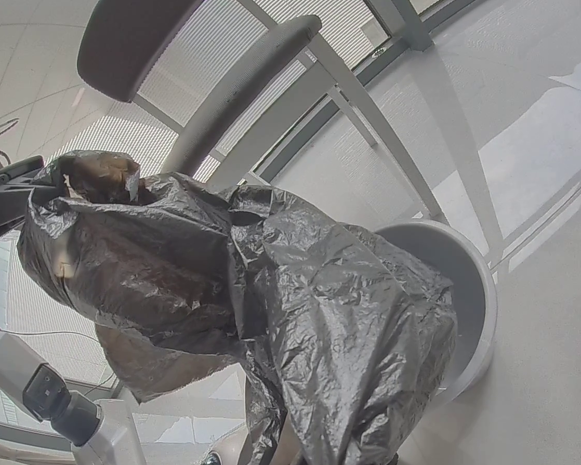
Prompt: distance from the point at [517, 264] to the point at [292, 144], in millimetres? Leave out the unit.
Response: 933

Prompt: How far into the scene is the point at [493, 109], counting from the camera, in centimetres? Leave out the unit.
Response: 56.1

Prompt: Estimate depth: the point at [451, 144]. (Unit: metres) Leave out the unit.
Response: 0.606

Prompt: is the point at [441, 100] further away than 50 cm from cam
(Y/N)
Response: Y

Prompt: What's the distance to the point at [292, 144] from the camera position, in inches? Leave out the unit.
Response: 44.0

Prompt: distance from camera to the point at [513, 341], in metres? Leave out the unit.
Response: 0.313

